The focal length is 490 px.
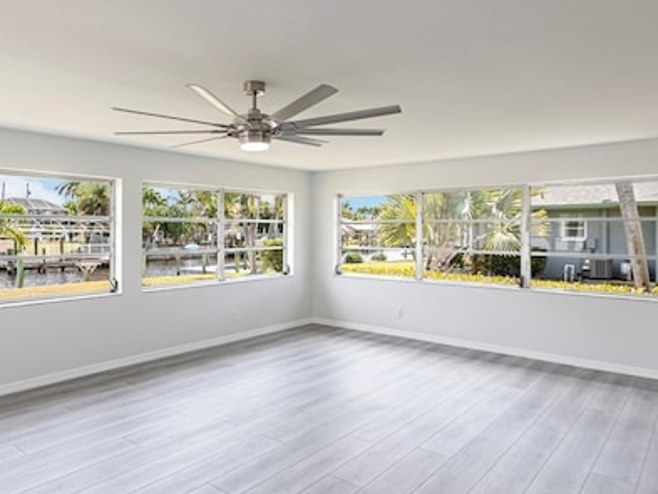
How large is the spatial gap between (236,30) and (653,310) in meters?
5.15

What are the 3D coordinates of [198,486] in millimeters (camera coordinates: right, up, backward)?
(-786, -1418, -2885)

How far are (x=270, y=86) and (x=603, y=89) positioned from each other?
86.4 inches

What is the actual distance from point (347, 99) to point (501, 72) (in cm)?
98

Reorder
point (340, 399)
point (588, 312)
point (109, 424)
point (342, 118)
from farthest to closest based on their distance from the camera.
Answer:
1. point (588, 312)
2. point (340, 399)
3. point (109, 424)
4. point (342, 118)

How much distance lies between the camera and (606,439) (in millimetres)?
3883

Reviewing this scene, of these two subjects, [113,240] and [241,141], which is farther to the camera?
[113,240]

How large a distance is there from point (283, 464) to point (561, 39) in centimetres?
290

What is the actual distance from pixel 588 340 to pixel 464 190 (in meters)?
2.21

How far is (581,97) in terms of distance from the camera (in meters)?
3.63

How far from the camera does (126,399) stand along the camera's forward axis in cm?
419

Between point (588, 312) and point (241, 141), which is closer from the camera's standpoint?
point (241, 141)

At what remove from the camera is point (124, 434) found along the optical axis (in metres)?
3.49

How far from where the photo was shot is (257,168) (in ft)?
22.4

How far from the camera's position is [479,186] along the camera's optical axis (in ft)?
21.1

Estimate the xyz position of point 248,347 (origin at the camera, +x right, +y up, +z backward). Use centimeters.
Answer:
(-104, -127, -618)

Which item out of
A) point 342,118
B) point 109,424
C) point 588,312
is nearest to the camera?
point 342,118

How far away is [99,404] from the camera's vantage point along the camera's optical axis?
13.3 feet

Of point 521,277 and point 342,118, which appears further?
point 521,277

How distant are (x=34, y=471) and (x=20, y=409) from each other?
119cm

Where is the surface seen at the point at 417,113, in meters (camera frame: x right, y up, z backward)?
(0.67, 1.06, -3.92)

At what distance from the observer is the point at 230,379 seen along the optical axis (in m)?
4.88

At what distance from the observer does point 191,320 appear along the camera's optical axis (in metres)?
5.93
